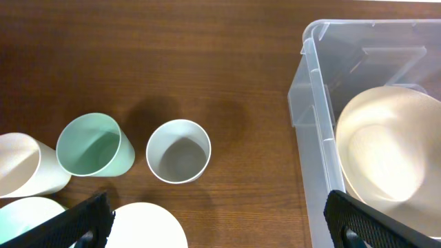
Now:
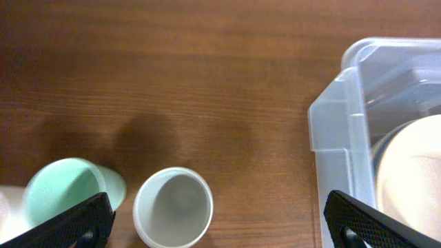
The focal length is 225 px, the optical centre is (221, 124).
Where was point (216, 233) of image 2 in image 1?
[214, 193]
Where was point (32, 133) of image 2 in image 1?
[56, 112]
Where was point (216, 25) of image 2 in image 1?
[213, 28]
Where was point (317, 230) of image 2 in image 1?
[302, 191]
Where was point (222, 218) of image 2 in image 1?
[219, 180]
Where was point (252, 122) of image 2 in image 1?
[244, 102]
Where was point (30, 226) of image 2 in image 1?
[61, 165]
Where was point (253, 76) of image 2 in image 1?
[245, 67]
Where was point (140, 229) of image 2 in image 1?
[151, 168]
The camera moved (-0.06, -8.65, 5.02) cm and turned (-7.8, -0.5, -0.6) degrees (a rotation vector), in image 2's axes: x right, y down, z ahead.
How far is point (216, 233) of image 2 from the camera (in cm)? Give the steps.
Same point in image 1: (214, 193)
Lens distortion: small
With the camera's turn undone = (214, 193) rotated by (7.8, 0.5, 0.6) degrees = (216, 161)
Parallax in y = 161 - 233 = -72 px
Pixels from centre = 161 - 124 = 37 px
Depth = (focal length · move down - pixels from centre · move ahead) / parallax = (225 · (-8.65) - 37 · 5.02) / (-72) = (-1946.25 - 185.74) / (-72) = -2131.99 / (-72) = 29.6 cm
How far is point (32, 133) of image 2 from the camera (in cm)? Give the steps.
Same point in image 1: (56, 112)
Lens distortion: small
With the camera's turn undone = (56, 112) rotated by (7.8, 0.5, 0.6) degrees = (56, 79)
Parallax in y = 79 - 133 = -54 px
Pixels from centre = 79 - 124 = -45 px
Depth = (focal length · move down - pixels from centre · move ahead) / parallax = (225 · (-8.65) - (-45) · 5.02) / (-54) = (-1946.25 - (-225.9)) / (-54) = -1720.35 / (-54) = 31.9 cm
